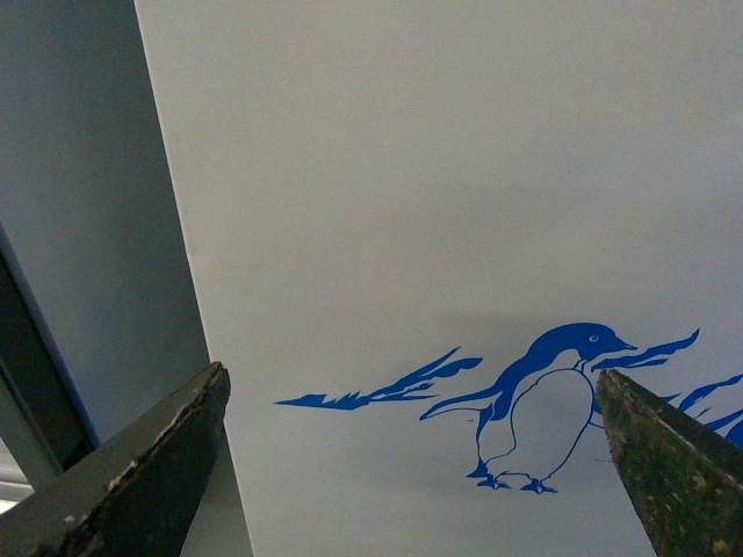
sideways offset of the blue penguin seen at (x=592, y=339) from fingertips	Right 97 millimetres
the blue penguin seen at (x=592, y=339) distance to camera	219 millimetres
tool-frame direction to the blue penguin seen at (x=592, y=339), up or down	Down
